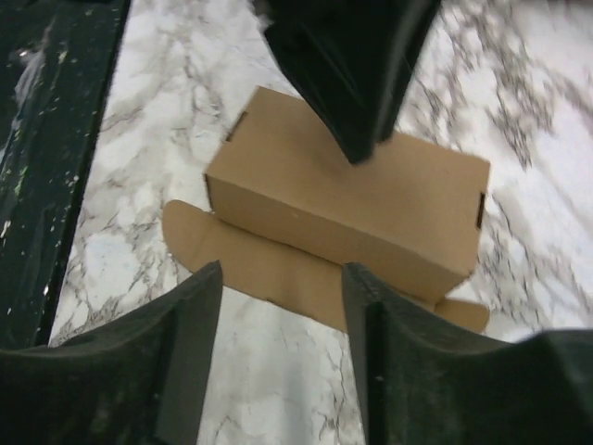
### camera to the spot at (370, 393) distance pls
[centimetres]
about 10.1 cm

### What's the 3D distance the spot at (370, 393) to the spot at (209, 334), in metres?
about 0.057 m

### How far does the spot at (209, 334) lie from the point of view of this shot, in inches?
about 5.0 in

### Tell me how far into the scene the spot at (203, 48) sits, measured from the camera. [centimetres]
about 36.2 cm

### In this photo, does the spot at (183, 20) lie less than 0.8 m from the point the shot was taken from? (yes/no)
yes

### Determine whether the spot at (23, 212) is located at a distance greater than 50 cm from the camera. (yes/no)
no

